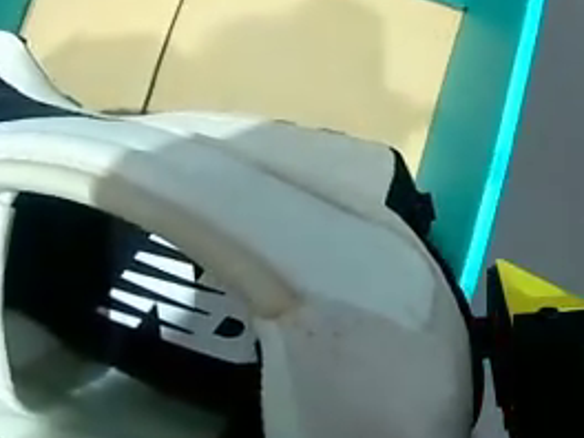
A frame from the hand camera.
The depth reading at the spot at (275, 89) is 32.9 cm.
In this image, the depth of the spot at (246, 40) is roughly 32.5 cm.
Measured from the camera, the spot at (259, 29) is 32.4 cm away.
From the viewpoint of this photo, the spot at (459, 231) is 22.2 cm away.
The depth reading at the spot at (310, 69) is 32.5 cm.
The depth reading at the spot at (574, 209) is 33.8 cm.
